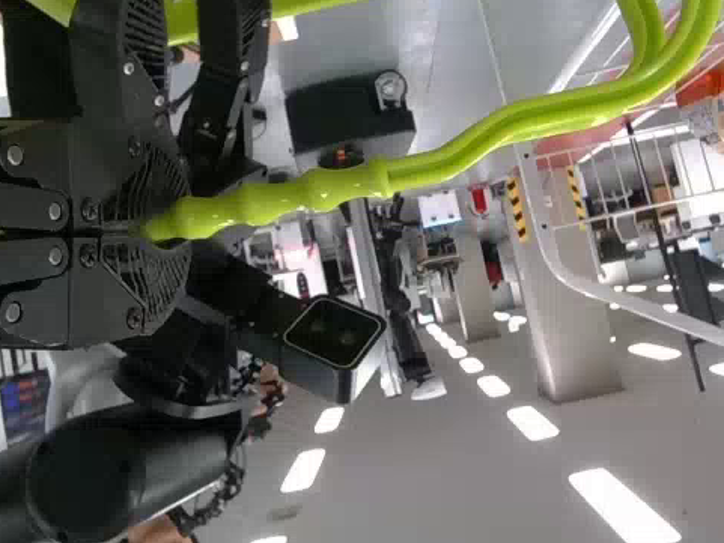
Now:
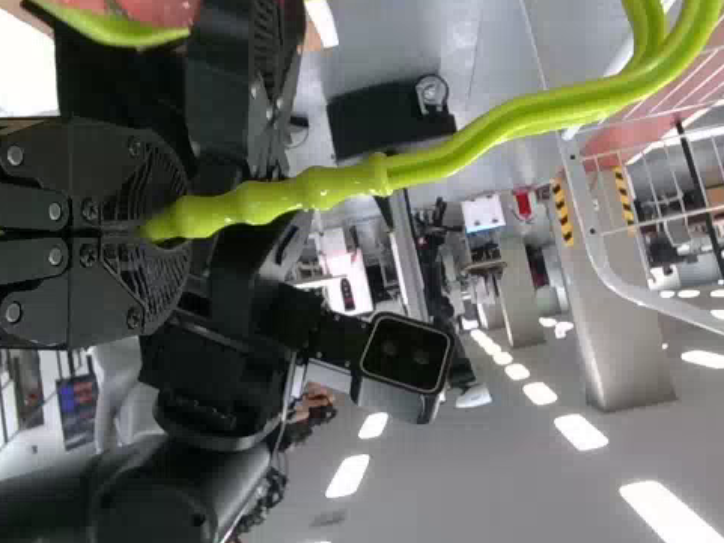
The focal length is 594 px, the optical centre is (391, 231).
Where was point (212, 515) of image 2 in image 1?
moved
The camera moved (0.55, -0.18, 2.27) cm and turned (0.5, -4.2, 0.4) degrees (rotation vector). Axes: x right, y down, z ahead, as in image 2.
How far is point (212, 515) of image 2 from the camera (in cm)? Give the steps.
Same point in image 1: it moved, so can't triangulate
Depth by eye: about 30.7 cm
